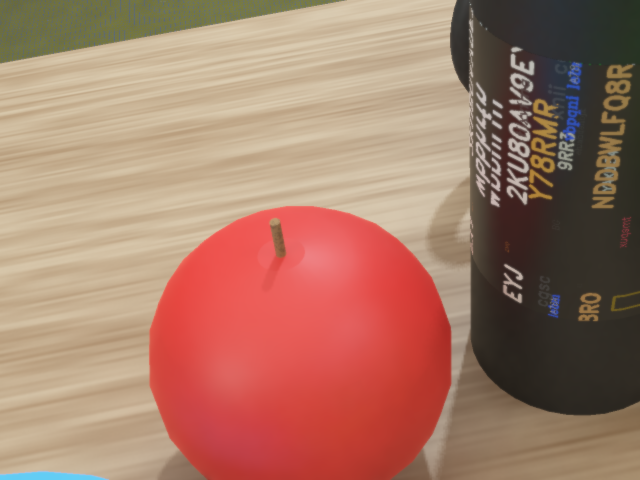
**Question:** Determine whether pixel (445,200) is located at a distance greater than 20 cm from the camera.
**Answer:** Yes.

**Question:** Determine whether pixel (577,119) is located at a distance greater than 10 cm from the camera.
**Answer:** Yes.

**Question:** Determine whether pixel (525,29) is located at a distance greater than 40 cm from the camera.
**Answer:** No.

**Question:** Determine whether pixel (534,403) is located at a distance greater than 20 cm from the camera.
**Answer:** Yes.

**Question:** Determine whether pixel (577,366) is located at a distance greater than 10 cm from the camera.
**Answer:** Yes.

